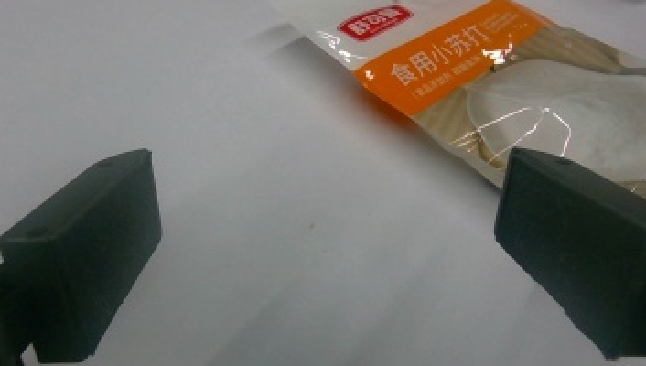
From the camera, how far is the packet at 500,77? I need it in m. Roughly is fine. Leave out the unit.
0.21
How far off is the surface at 312,30 from whoever took this picture? I need it in m. Roughly is fine. Leave out the unit.
0.22
Measure the surface at 35,339 to the packet at 500,77, straight line. I need it in m. Roughly is fine. Leave out the unit.
0.21
Tell me the distance from the viewpoint to the surface at 35,339. I need it in m. Roughly is fine. Leave out the unit.
0.06
Please report the distance between the lens and the surface at 419,324. I need it in m. Roughly is fine. Leave out the unit.
0.13
Distance, the surface at 317,174 to the surface at 312,30? I need it in m. Roughly is fine. Leave out the unit.
0.10
Quick sanity check: the surface at 522,346 more than 0.057m out from the camera? True or false?
true
